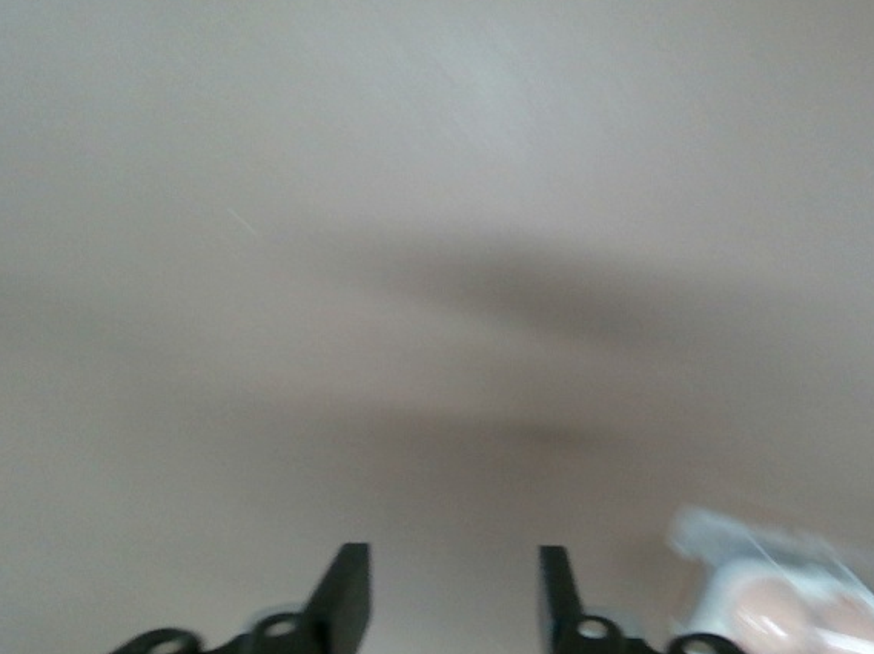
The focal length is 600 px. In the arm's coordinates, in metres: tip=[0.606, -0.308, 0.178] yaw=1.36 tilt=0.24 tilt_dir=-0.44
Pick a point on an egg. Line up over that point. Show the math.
Egg: pixel (770, 620)
Going straight down, the gripper lands at: (489, 360)
Offset right in the picture ≈ 0.154 m
Offset up in the picture ≈ -0.134 m
Picture right, in the arm's axes = (cos(yaw), sin(yaw)) = (cos(1.36), sin(1.36)) = (0.209, 0.978)
Picture up, in the arm's axes = (-sin(yaw), cos(yaw)) = (-0.978, 0.209)
Move = offset right · picture right + offset up · picture up = 0.154 · (0.209, 0.978) + (-0.134) · (-0.978, 0.209) = (0.163, 0.123) m
New position = tip + move = (0.606, -0.308) + (0.163, 0.123) = (0.769, -0.185) m
Distance to move = √(0.163² + 0.123²) = 0.204 m
Lined up before the move (within 0.02 m)? 0.204 ≥ 0.02, so no
